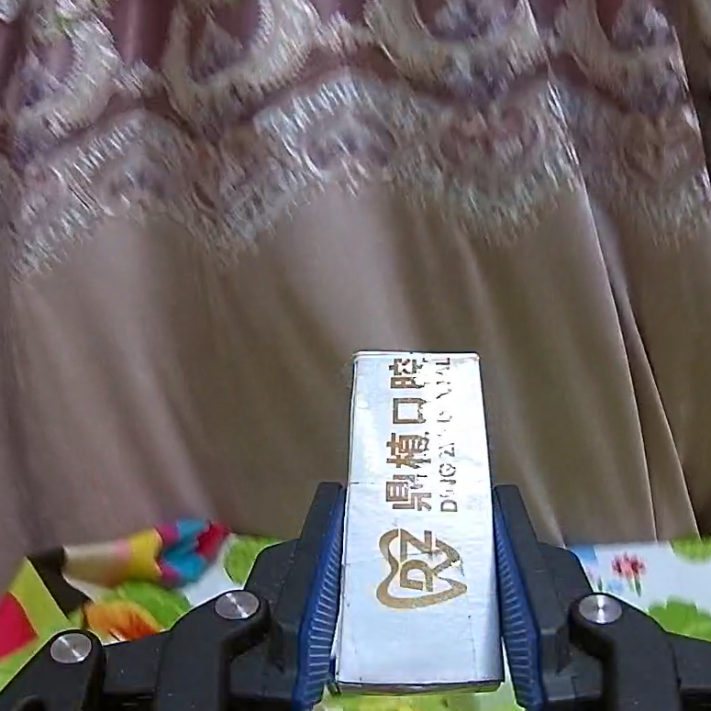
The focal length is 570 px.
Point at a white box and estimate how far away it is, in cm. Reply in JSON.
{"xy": [421, 616], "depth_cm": 9.8}
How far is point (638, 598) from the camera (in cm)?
59.3
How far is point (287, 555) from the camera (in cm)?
9.5
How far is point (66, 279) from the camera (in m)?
0.582
